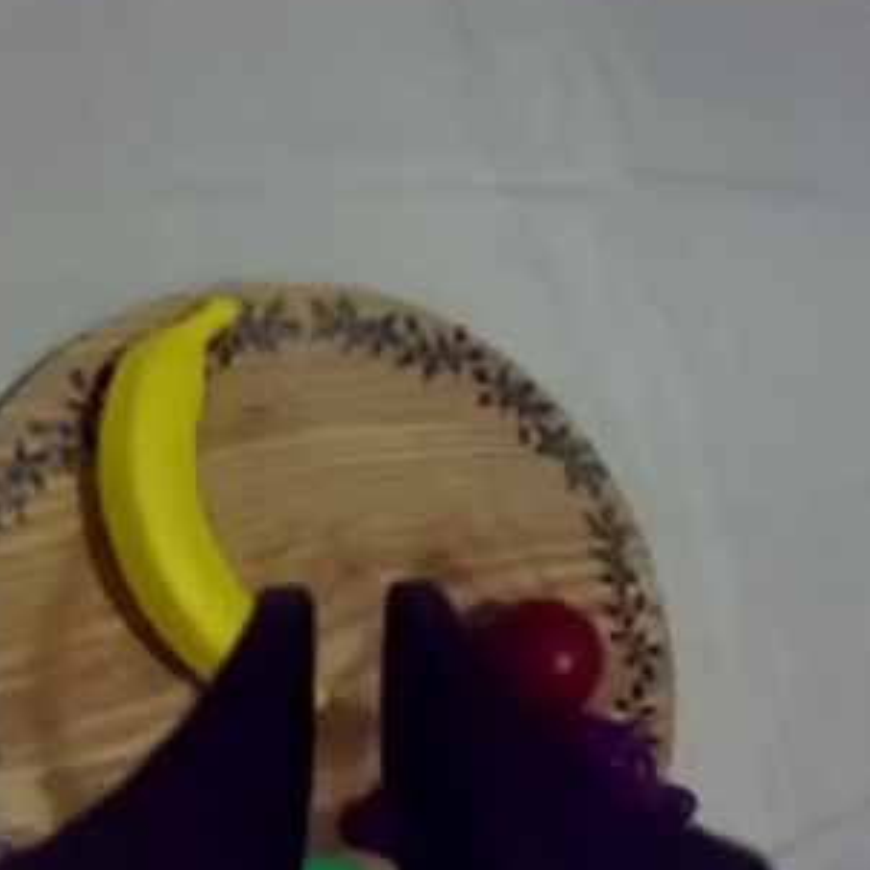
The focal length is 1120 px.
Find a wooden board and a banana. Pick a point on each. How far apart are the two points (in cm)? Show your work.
Wooden board: pixel (398, 462), depth ≈ 46.0 cm
Banana: pixel (197, 603), depth ≈ 37.2 cm
Offset in the image plane ≈ 8.5 cm
Depth offset = 46.0 - 37.2 = 8.8 cm
Straight-line distance = √(offset in the image plane² + depth offset²) = √(8.5² + 8.8²) = 12.2 cm
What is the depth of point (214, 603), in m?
0.374
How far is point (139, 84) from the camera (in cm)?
46.3
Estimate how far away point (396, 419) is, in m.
0.463
